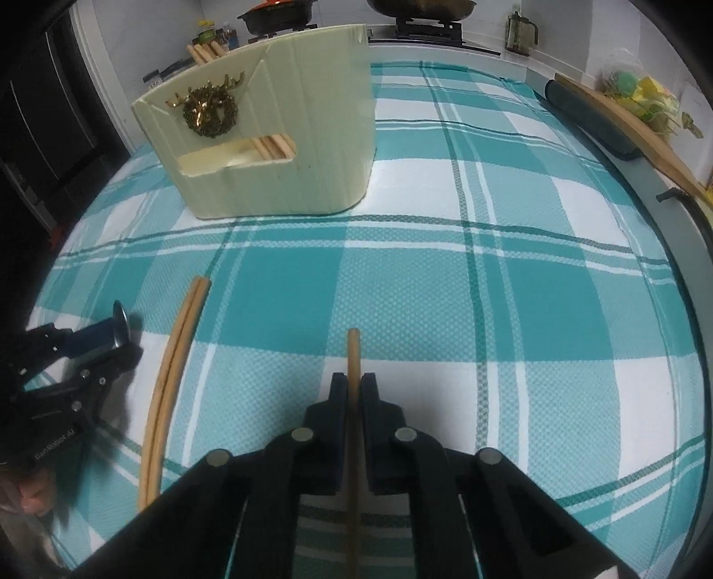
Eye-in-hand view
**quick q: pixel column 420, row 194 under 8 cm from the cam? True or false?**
false

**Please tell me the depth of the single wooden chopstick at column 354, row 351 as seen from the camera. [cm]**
roughly 13.3 cm

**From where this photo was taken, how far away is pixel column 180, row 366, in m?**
roughly 0.136 m

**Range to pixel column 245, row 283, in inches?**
roughly 6.4 in

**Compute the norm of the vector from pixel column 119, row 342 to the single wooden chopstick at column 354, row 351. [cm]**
roughly 16.0 cm

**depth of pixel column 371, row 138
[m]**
roughly 0.191 m

